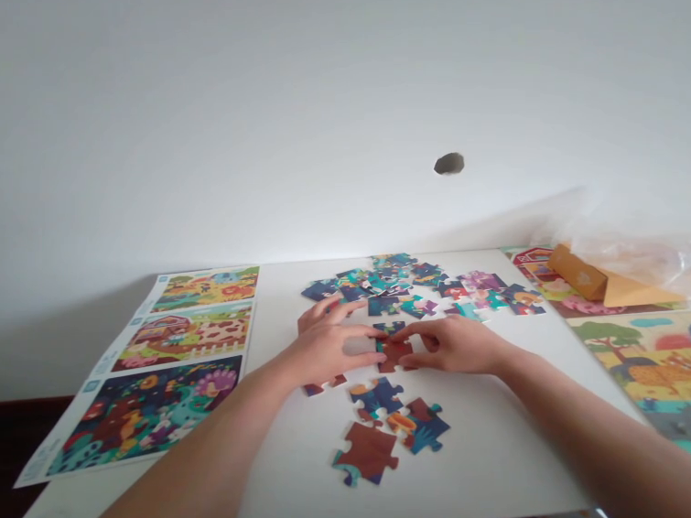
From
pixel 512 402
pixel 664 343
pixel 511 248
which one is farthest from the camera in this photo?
pixel 511 248

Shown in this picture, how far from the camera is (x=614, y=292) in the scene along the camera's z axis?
1.107 feet

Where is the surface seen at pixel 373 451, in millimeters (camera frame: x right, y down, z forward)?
(26, 231, 247)

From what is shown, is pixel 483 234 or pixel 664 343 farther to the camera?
pixel 483 234

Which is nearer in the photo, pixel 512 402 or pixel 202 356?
pixel 512 402

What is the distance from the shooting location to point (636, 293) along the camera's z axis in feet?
1.11

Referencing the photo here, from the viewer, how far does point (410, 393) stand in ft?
0.95

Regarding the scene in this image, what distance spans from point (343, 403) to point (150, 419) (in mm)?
198

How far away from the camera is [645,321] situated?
1.060 ft

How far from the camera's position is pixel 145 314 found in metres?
0.47

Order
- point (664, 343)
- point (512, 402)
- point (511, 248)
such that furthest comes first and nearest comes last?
point (511, 248)
point (664, 343)
point (512, 402)

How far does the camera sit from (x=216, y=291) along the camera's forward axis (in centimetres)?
50.0

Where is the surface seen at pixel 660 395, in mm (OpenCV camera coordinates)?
(323, 185, 240)

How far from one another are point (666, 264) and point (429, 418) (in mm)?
394

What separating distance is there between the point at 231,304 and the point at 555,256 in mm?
533

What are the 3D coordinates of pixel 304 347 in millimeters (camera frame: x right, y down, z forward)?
(-41, 125, 304)

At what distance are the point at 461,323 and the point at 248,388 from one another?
226mm

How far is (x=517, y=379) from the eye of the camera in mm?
236

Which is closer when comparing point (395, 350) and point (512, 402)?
point (512, 402)

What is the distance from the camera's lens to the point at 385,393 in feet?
0.96

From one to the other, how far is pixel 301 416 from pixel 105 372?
0.842ft

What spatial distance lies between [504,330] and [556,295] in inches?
4.98

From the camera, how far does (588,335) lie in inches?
12.46
